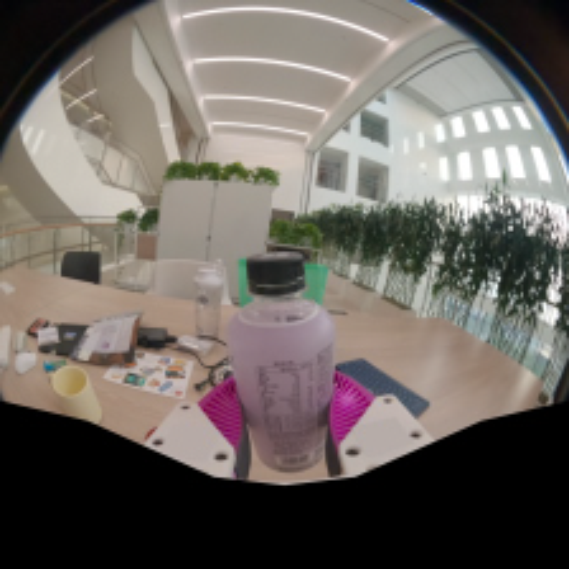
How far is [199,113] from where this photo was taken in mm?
4367

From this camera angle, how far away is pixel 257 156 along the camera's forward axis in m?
6.616

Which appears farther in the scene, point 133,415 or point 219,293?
point 219,293

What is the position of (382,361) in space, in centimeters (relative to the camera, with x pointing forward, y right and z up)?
(62.1, 30.3, -24.7)

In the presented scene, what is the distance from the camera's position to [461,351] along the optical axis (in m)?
0.693

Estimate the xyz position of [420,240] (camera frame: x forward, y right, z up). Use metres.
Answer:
(2.470, 1.752, 0.563)

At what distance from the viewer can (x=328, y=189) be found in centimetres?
662.9

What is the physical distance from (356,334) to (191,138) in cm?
792.3

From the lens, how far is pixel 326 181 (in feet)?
21.837

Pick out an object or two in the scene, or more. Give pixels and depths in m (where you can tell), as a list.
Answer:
- small yellow cup (77,392)
- pale wooden bench (433,356): 0.655 m
- purple bottle (283,356): 0.087 m

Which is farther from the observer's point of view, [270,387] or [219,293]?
[219,293]

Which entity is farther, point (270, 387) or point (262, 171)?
point (262, 171)

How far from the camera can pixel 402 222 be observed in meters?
2.795

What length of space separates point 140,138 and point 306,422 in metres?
6.282

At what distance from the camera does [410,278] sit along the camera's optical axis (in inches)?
111.54

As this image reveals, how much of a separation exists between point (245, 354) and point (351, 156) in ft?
24.295

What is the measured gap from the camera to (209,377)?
0.447 meters

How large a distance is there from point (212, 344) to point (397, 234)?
313.8 cm
